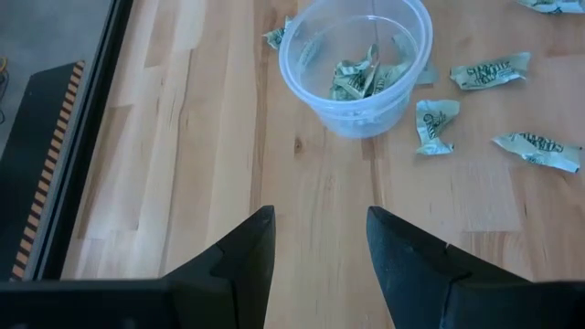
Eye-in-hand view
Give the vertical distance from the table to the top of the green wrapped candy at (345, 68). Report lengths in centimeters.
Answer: about 3.7 centimeters
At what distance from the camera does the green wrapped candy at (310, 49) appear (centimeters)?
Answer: about 24.6 centimeters
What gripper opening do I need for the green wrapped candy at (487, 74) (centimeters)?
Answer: about 2.3 centimeters
